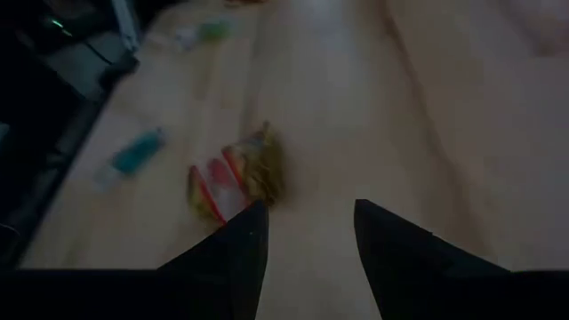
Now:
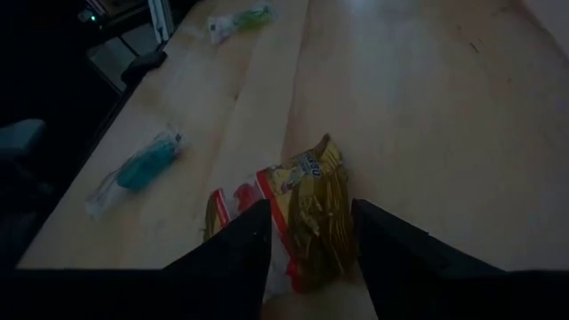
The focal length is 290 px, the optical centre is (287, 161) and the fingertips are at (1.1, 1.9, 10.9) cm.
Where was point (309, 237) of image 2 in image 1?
[255, 182]
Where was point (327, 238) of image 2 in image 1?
[267, 183]
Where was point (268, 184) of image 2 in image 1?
[230, 155]
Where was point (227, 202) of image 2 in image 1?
[203, 173]
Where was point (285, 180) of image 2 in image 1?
[241, 152]
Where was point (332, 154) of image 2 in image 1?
[270, 134]
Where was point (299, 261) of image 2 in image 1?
[250, 197]
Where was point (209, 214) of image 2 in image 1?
[190, 182]
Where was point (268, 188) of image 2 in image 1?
[230, 158]
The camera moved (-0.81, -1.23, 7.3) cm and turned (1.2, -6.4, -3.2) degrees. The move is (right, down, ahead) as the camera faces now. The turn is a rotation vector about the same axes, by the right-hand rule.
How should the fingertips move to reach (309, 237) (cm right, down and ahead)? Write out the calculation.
In image 1: (255, 182)
Lens distortion: small
Without the rotation = (255, 182) rotated by (-1.2, 6.4, 3.2) degrees = (286, 187)
Disparity in y = 187 - 237 = -50 px
Pixels from centre = 187 - 161 = 26 px
Depth = (focal length * move down - pixels from centre * move ahead) / disparity = (290 * (-1.23) - 26 * 7.3) / (-50) = (-356.7 - 189.8) / (-50) = -546.5 / (-50) = 10.9 cm
Right of the camera = (x - centre x) * depth / focal length = (309 - 287) * 10.9 / 290 = 0.8 cm
Down from the camera = (y - centre y) * depth / focal length = (237 - 161) * 10.9 / 290 = 2.9 cm
From the fingertips = (right, down, depth) - fingertips = (0.8, 2.9, 10.9) - (1.1, 1.9, 10.9) = (-0.3, 1.0, 0.0) cm
Between the fingers? yes
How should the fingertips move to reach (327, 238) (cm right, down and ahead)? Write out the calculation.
In image 1: (267, 183)
Lens distortion: small
Without the rotation = (267, 183) rotated by (-1.2, 6.4, 3.2) degrees = (298, 189)
Disparity in y = 189 - 238 = -49 px
Pixels from centre = 189 - 161 = 28 px
Depth = (focal length * move down - pixels from centre * move ahead) / disparity = (290 * (-1.23) - 28 * 7.3) / (-49) = (-356.7 - 204.4) / (-49) = -561.1 / (-49) = 11.5 cm
Right of the camera = (x - centre x) * depth / focal length = (327 - 287) * 11.5 / 290 = 1.6 cm
Down from the camera = (y - centre y) * depth / focal length = (238 - 161) * 11.5 / 290 = 3.1 cm
From the fingertips = (right, down, depth) - fingertips = (1.6, 3.1, 11.5) - (1.1, 1.9, 10.9) = (0.5, 1.2, 0.6) cm
Between the fingers? maybe
